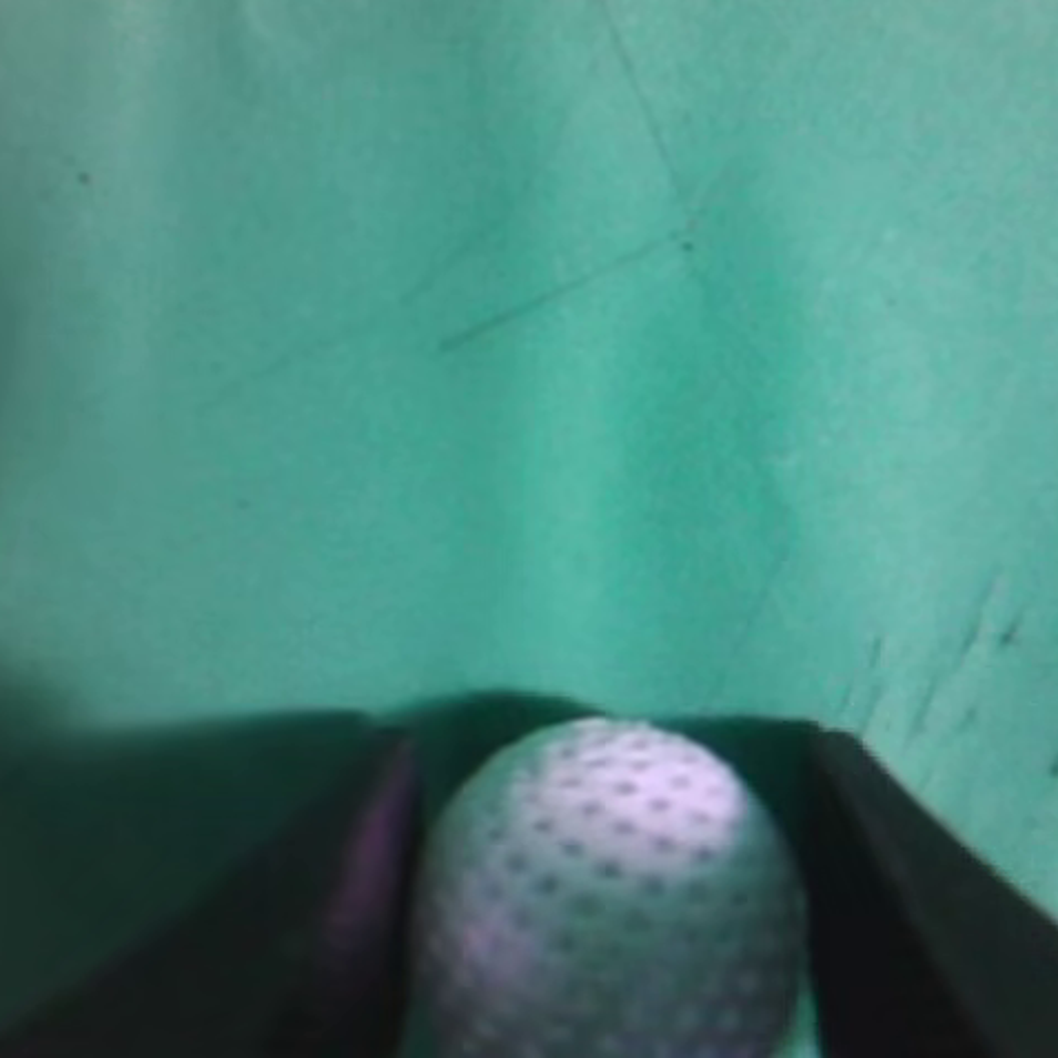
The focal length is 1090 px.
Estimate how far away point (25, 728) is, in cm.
13.3
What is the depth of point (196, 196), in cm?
11.6
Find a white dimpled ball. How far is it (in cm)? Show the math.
Pixel: (608, 908)
Edge pixels: (420, 888), (799, 888)
Size in pixels = 799 - 420 = 379 px
Actual size ≈ 3.7 cm
Distance = focal length * actual size / size in pixels = 1090 * 3.7 / 379 = 10.6 cm
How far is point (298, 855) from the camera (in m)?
0.09
